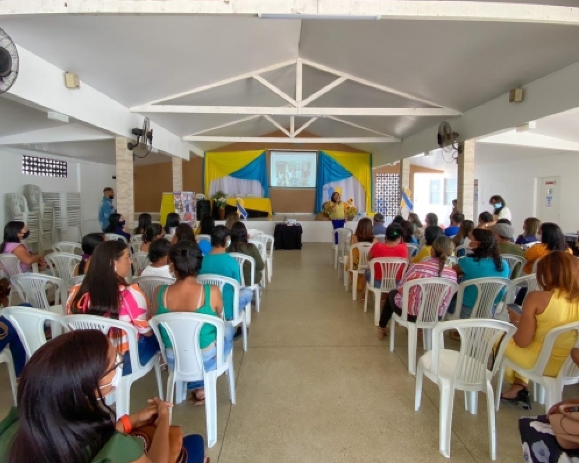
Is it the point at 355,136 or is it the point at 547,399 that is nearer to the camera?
the point at 547,399

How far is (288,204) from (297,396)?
1079 centimetres

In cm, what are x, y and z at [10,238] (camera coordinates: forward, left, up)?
(370, 272, -7)

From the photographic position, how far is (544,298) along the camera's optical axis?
1.89 m

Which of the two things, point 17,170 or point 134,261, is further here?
point 17,170

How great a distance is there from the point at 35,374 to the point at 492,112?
6276 mm

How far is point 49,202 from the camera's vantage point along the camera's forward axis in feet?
27.7

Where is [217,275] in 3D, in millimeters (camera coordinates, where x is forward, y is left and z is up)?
(2746, 517, -318)

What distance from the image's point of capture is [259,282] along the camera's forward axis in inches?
174

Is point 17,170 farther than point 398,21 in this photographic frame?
Yes

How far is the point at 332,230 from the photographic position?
9.81 metres

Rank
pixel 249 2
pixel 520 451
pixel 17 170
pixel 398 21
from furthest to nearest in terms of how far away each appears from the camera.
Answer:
pixel 17 170 > pixel 398 21 > pixel 249 2 > pixel 520 451

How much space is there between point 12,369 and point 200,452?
151 cm

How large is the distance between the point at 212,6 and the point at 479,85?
4124 millimetres

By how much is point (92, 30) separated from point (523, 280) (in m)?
4.38

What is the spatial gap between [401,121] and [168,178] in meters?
7.90

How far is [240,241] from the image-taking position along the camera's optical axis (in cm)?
390

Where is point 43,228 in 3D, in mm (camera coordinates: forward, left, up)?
(8137, 5271, 55)

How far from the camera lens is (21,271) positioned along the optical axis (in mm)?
3703

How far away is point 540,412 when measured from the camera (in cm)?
225

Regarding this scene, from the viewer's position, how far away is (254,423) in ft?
7.05

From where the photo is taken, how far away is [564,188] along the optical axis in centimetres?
826

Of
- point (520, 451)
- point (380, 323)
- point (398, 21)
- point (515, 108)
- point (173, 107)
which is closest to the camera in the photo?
point (520, 451)
